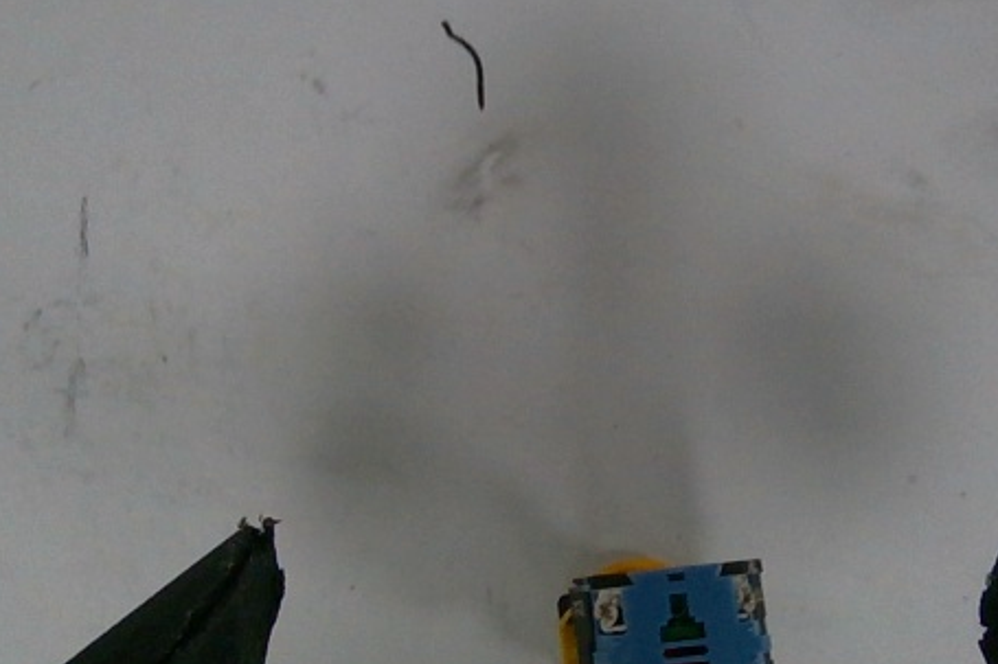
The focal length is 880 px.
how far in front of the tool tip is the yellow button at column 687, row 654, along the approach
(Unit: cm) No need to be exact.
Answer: 3 centimetres
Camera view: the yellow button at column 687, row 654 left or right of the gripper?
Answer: right
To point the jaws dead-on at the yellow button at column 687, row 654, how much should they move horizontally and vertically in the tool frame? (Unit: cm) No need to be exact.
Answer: 2 centimetres right, then 6 centimetres down
